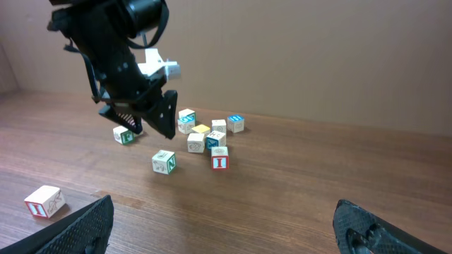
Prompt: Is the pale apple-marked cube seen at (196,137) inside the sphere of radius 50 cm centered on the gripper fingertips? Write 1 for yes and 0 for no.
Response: 1

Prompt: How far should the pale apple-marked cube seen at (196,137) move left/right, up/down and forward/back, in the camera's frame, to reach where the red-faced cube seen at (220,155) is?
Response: right: 4.9 cm, then down: 2.8 cm, then back: 5.5 cm

